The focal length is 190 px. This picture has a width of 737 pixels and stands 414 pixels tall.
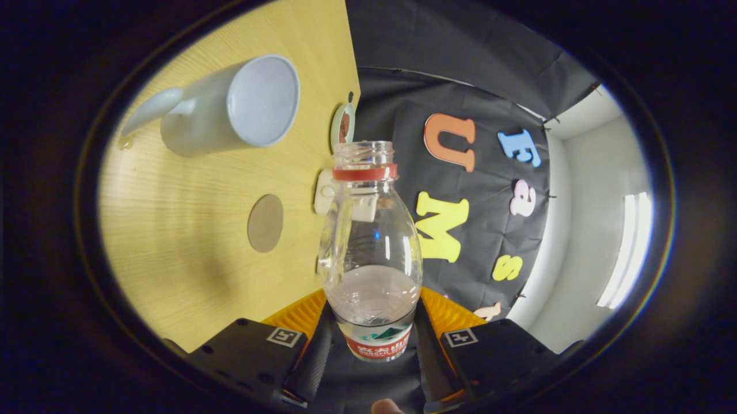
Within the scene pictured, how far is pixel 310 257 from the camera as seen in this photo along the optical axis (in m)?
0.51

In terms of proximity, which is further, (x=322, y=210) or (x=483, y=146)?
(x=483, y=146)

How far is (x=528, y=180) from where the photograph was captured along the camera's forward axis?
921mm

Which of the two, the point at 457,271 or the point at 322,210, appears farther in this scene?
the point at 457,271

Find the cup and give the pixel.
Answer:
(238, 107)

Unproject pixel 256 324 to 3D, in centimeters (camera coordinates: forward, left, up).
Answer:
(6.4, 5.9, -6.3)

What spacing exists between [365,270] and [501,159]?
1181mm

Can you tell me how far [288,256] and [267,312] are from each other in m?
0.15

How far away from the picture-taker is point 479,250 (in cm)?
91.1

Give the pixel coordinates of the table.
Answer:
[190,241]

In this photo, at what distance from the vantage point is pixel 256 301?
24.0cm

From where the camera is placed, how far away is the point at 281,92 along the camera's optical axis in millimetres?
100

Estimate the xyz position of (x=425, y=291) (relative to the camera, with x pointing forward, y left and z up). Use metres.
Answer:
(0.121, -0.037, -0.064)

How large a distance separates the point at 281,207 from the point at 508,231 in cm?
116.3

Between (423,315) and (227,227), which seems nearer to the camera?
(423,315)

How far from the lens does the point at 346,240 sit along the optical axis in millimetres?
90

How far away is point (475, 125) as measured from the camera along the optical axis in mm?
859

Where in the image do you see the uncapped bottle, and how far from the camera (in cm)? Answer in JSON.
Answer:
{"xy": [371, 253], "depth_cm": 8.8}

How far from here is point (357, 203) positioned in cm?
9.0

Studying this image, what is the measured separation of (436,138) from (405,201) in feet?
1.34
